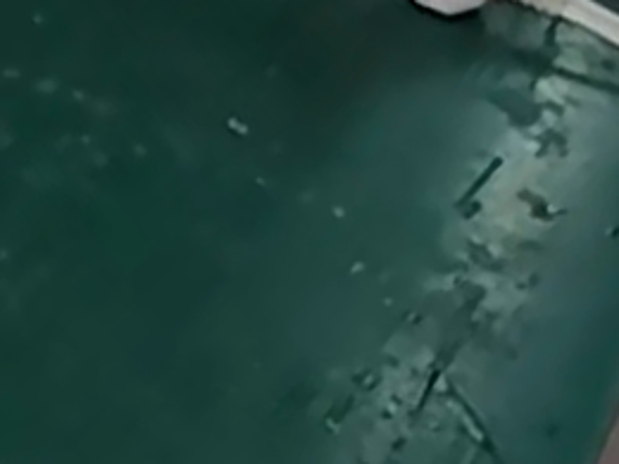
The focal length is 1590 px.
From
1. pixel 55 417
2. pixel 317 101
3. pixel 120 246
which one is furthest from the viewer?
pixel 317 101

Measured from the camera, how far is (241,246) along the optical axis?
510 millimetres

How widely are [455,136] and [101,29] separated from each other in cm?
13.4

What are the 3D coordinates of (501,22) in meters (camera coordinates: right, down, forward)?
(0.070, -0.077, 0.597)

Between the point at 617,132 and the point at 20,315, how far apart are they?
218 millimetres

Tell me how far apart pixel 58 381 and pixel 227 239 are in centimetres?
7.8

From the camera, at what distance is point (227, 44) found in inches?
22.87

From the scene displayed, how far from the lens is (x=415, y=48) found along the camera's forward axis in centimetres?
58.9

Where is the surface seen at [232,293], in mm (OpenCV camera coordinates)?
(-24, 19, 497)

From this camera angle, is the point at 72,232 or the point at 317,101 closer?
the point at 72,232

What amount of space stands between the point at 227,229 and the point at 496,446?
114 millimetres

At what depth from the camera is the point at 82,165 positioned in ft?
1.745

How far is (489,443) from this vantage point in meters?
0.463

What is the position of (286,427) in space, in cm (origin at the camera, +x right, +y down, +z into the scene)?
(-0.7, 5.7, 46.7)

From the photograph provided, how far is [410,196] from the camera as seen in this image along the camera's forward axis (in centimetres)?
53.5

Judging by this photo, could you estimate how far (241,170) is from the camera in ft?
1.759

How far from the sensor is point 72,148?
536 mm

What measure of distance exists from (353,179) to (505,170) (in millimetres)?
52

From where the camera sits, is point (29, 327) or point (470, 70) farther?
point (470, 70)

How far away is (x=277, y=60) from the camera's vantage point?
1.886ft

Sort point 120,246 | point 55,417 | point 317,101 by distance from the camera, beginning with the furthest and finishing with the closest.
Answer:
point 317,101 > point 120,246 > point 55,417

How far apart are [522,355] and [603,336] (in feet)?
0.092

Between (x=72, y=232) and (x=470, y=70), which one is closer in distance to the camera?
(x=72, y=232)
